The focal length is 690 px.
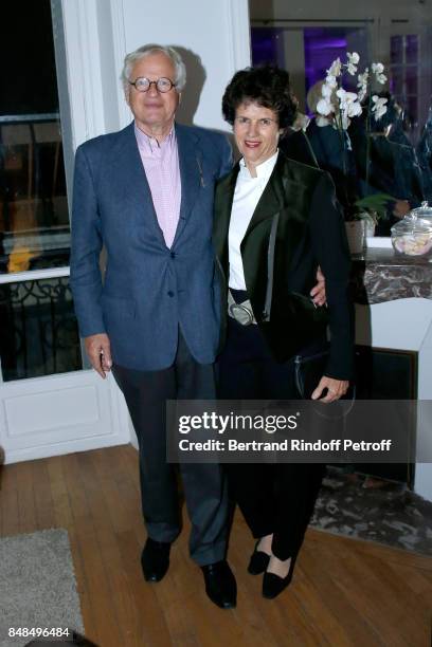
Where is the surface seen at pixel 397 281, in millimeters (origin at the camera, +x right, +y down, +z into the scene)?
(606, -140, 2293)

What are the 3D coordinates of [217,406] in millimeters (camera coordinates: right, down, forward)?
(5, 245, 2025)

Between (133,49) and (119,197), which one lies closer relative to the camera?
(119,197)

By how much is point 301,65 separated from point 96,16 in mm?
4159

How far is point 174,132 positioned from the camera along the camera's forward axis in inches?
76.7

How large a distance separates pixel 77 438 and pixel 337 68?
6.26ft

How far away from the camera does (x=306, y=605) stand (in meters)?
1.98

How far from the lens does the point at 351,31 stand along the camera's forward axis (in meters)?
6.62

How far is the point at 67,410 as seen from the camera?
310cm

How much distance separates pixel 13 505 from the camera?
8.72 feet

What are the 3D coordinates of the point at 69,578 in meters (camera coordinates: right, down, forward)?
(-0.46, 0.80, 2.15)

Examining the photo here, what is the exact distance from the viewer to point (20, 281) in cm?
298

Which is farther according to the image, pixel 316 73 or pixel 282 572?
pixel 316 73

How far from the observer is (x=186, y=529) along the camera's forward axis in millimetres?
2438

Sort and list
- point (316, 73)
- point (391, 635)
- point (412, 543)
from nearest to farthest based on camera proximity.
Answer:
point (391, 635), point (412, 543), point (316, 73)

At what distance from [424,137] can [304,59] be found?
4027mm

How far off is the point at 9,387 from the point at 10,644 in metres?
1.33

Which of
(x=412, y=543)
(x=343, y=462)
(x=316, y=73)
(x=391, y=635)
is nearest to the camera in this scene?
(x=391, y=635)

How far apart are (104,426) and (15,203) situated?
1069mm

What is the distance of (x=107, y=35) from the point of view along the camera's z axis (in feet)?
8.85

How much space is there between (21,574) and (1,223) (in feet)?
4.85

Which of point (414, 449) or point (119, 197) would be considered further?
point (414, 449)

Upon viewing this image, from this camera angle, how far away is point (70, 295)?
307cm
